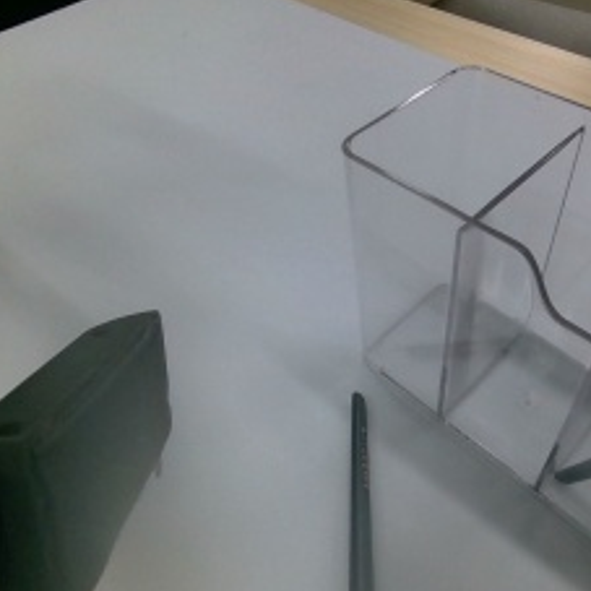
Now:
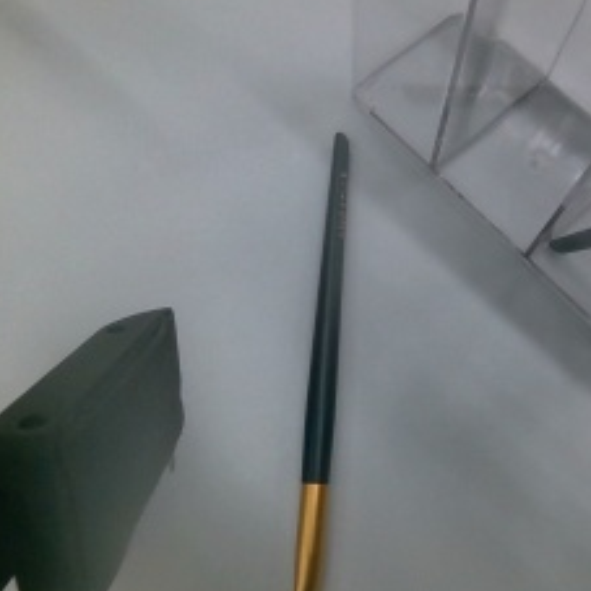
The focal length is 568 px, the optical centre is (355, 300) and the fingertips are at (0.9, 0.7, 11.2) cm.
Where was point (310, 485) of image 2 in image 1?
out of view
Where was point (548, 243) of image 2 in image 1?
[553, 475]
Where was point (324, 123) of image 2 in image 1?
[341, 385]
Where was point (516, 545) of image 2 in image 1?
out of view
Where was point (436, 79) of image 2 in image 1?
[433, 338]
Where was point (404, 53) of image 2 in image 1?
[403, 319]
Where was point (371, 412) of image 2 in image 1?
out of view
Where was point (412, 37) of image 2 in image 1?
[408, 306]
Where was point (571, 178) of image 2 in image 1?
[561, 414]
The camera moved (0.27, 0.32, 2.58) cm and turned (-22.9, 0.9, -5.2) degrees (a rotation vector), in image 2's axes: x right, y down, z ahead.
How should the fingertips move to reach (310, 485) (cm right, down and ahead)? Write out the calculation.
In image 1: out of view, so can't triangulate
Estimated depth ≈ 14.9 cm
Right of the camera = (x - centre x) × depth / focal length = (310 - 355) × 14.9 / 568 = -1.2 cm
Down from the camera = (y - centre y) × depth / focal length = (485 - 300) × 14.9 / 568 = 4.9 cm
Offset = (right, down, depth) - fingertips = (-1.2, 4.9, 14.9) - (0.9, 0.7, 11.2) = (-2.1, 4.2, 3.7) cm
If I closed now, would that point be between the fingertips? no
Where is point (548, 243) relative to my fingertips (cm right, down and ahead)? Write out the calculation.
In image 1: (553, 475)
Lens distortion: small
Corrected for the turn = (553, 475) rotated by (22.9, -0.9, 5.2) degrees = (529, 258)
Parallax in x = 529 - 548 = -19 px
Pixels from centre = 529 - 355 = 174 px
Depth = (focal length × move right - pixels from centre × move ahead) / parallax = (568 × 0.27 - 174 × 2.58) / (-19) = (153.36 - 448.92) / (-19) = -295.56 / (-19) = 15.6 cm
Right of the camera = (x - centre x) × depth / focal length = (548 - 355) × 15.6 / 568 = 5.3 cm
Down from the camera = (y - centre y) × depth / focal length = (243 - 300) × 15.6 / 568 = -1.6 cm
Offset = (right, down, depth) - fingertips = (5.3, -1.6, 15.6) - (0.9, 0.7, 11.2) = (4.4, -2.3, 4.4) cm
If I closed now, would that point be between the fingertips? no
